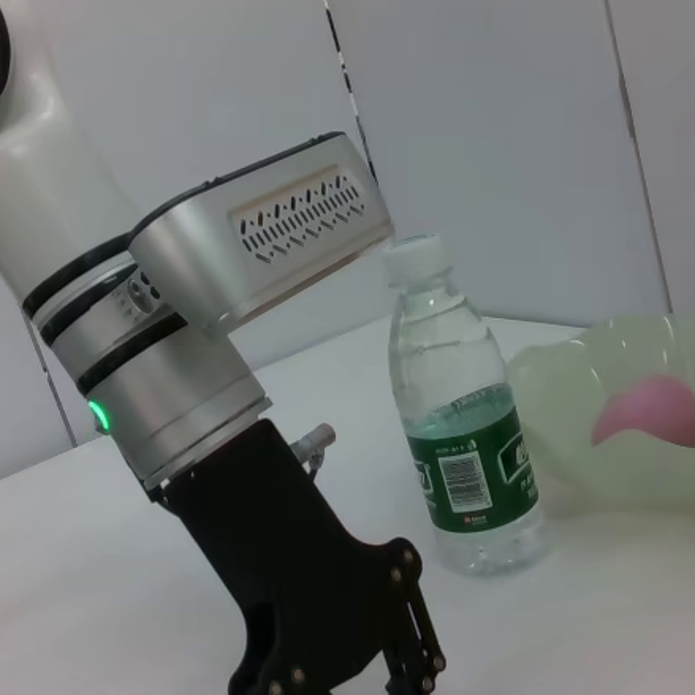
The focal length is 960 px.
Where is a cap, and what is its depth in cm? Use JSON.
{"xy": [417, 258], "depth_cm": 46.9}
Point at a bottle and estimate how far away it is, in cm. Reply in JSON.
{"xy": [448, 377], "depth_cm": 47.6}
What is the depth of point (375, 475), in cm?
67.6
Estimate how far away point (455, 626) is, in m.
0.465
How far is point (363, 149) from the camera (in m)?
1.090
